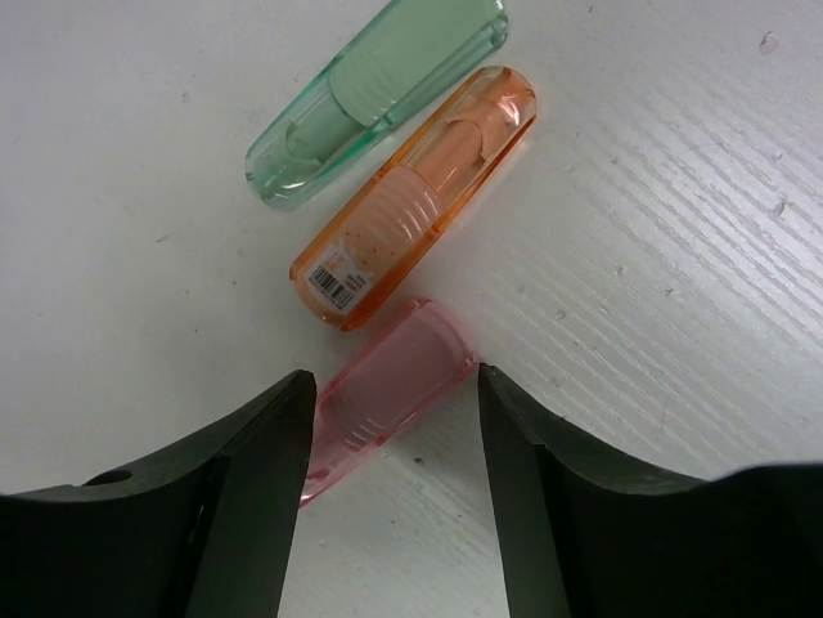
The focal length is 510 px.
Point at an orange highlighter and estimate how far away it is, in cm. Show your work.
Position in the image: (343, 276)
Endpoints: (313, 310), (519, 75)
Apparent span = √((519 - 313)² + (310 - 75)²) = 313 px
Physical span ≈ 8.3 cm
Depth = focal length × physical span / apparent span = 510 × 8.3 / 313 = 13.5 cm
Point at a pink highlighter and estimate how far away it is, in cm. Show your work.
Position in the image: (416, 361)
Endpoints: (342, 371), (395, 432)
Apparent span = √((395 - 342)² + (432 - 371)²) = 81 px
Physical span ≈ 2.4 cm
Depth = focal length × physical span / apparent span = 510 × 2.4 / 81 = 15.1 cm
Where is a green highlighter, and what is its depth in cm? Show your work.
Position in the image: (418, 45)
Endpoints: (340, 50), (400, 124)
Apparent span = √((400 - 340)² + (124 - 50)²) = 95 px
Physical span ≈ 2.5 cm
Depth = focal length × physical span / apparent span = 510 × 2.5 / 95 = 13.4 cm
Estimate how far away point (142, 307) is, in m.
0.170
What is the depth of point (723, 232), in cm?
13.3
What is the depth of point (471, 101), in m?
0.131
